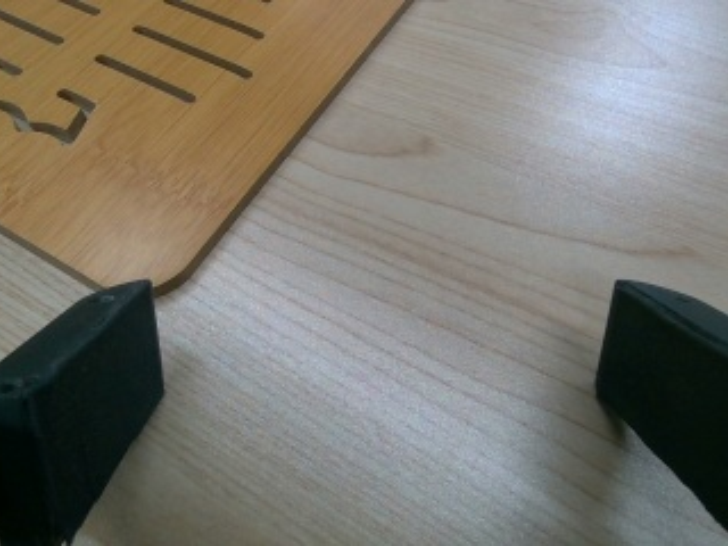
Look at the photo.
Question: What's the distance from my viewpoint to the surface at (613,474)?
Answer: About 9.2 cm.

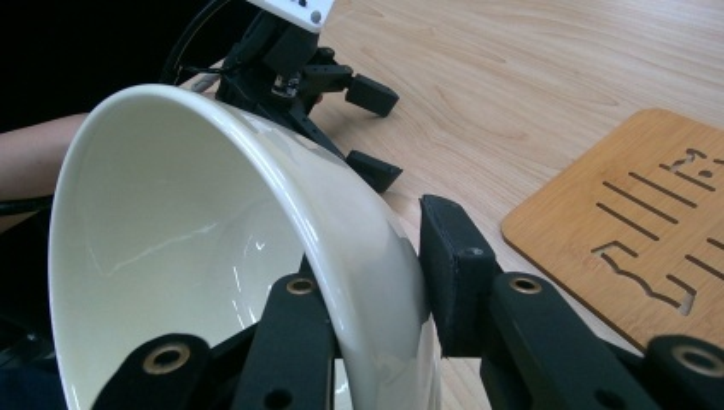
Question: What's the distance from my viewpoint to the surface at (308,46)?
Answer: About 21.5 cm.

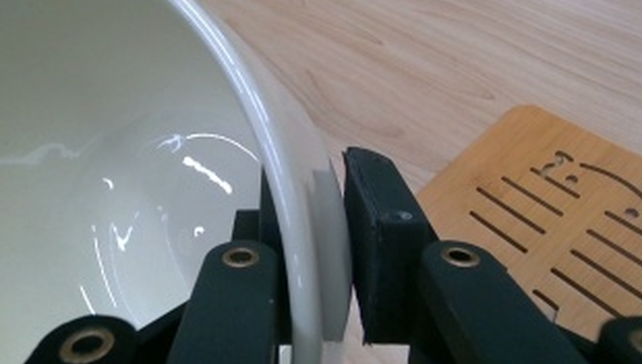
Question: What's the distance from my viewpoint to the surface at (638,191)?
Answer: About 24.7 cm.

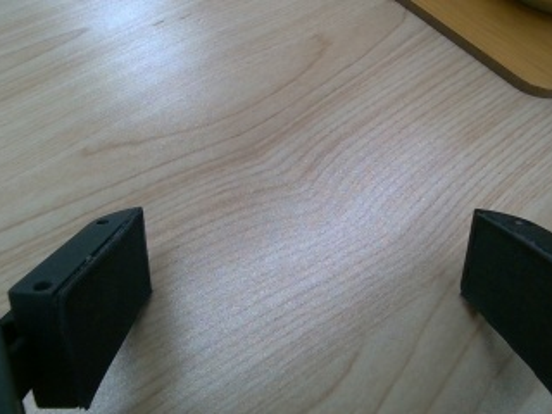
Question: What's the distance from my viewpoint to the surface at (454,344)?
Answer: About 9.2 cm.

